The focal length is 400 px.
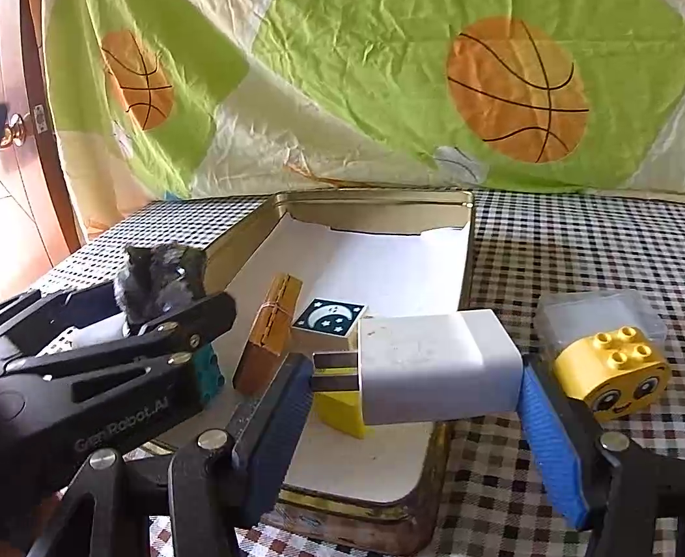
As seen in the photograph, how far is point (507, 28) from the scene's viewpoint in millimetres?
322

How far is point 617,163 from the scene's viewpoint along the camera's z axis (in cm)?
35.5

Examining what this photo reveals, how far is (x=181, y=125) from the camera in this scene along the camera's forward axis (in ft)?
1.656

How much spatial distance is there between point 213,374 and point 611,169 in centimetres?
43.7

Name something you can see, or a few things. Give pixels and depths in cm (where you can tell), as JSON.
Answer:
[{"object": "white charger plug", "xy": [439, 374], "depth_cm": 10.2}, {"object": "bowl", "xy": [161, 276], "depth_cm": 17.6}, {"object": "yellow smiley brick", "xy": [612, 372], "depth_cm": 15.3}, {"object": "clear plastic box", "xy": [598, 313]}]

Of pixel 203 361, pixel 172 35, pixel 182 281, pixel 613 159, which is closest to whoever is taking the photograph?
pixel 182 281

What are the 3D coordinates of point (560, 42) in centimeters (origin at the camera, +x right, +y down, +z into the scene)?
(21.3, -24.2, 31.0)

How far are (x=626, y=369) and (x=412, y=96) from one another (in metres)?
0.350

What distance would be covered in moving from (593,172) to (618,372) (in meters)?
0.316

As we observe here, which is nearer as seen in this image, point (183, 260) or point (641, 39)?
point (183, 260)

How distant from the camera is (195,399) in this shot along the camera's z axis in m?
0.118

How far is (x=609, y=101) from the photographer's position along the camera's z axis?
32.2 cm

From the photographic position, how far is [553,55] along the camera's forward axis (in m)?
0.320

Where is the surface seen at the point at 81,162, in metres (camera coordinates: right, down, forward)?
(-0.478, -0.192, 0.584)

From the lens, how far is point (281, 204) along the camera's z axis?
400 millimetres

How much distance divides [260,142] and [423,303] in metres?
0.339

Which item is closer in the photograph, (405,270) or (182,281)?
(182,281)

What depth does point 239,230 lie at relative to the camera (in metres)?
0.344
